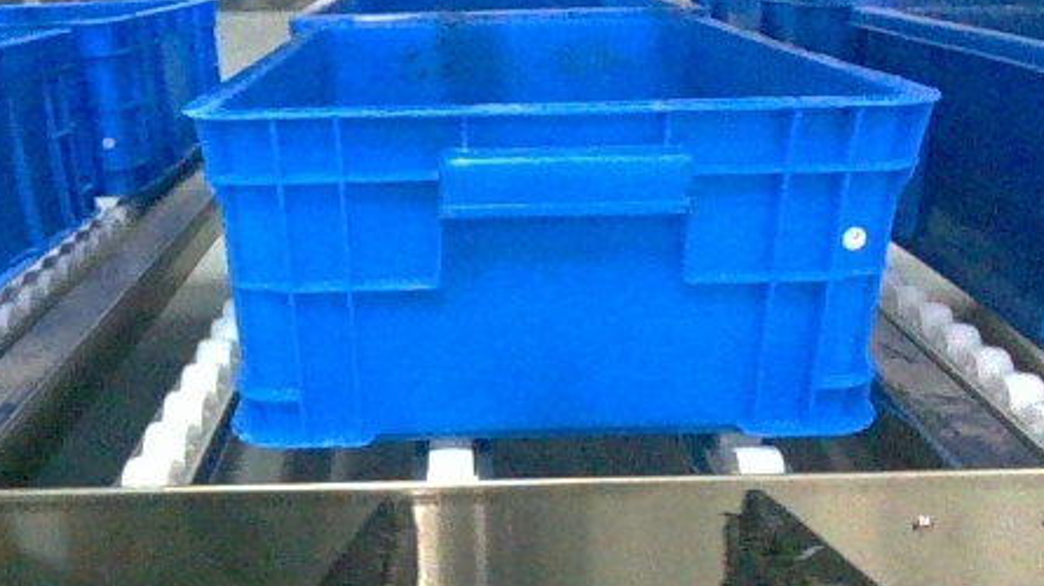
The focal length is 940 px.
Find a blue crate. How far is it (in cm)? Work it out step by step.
Pixel: (547, 221)
Edges: (229, 234), (893, 218)
Apparent span = √((893 − 229)² + (234 − 218)²) = 664 px
Physical span ≈ 29.0 cm
Distance = focal length × physical span ÷ apparent span = 940 × 29.0 ÷ 664 = 41.1 cm
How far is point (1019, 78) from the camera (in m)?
0.553
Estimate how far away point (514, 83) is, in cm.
79.7
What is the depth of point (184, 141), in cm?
103.9
